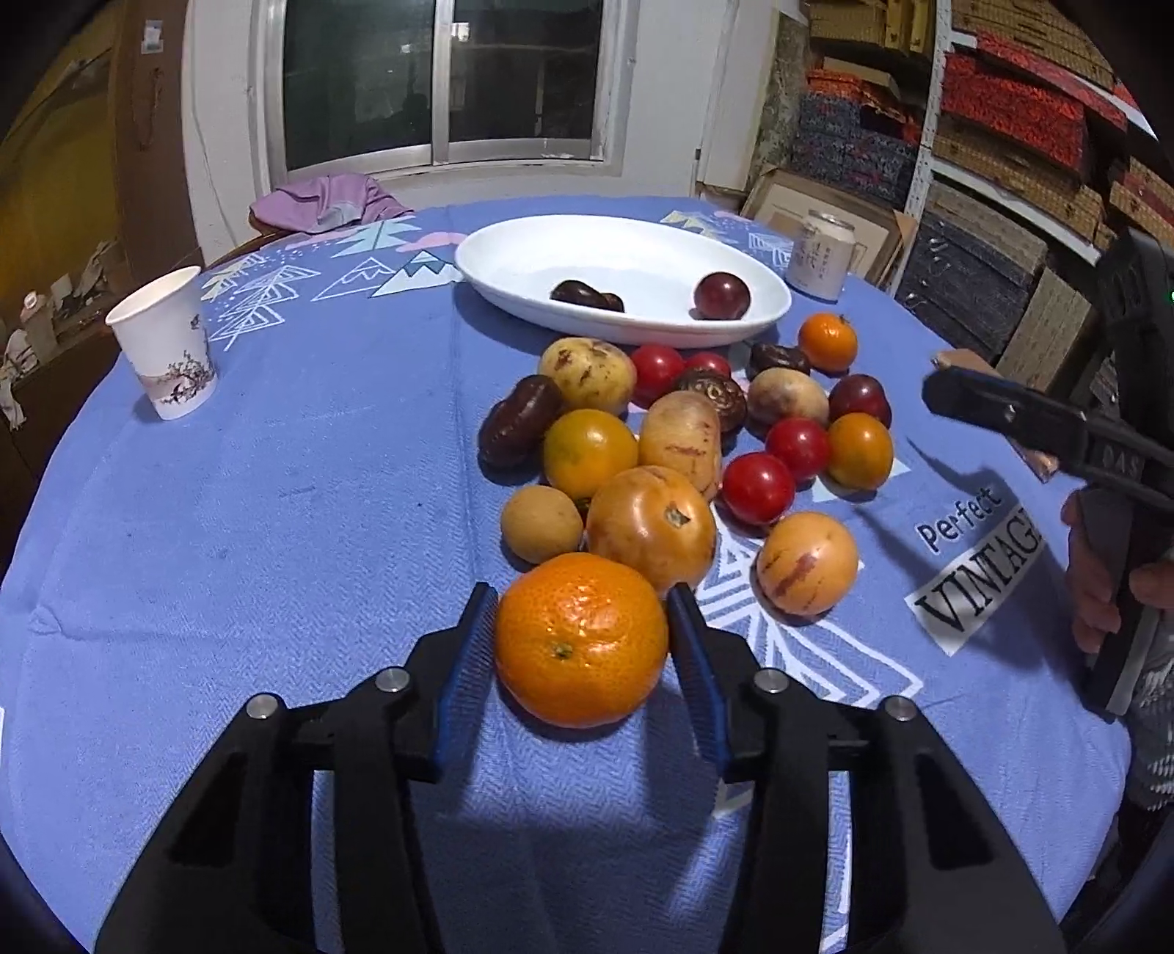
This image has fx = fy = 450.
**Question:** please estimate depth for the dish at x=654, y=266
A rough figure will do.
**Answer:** Around 37 cm.

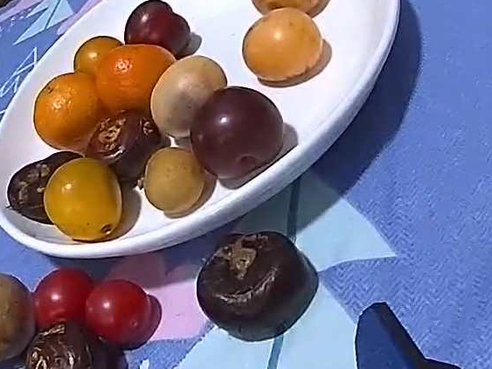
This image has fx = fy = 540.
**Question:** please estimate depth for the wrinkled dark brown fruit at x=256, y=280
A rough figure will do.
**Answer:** Around 18 cm.

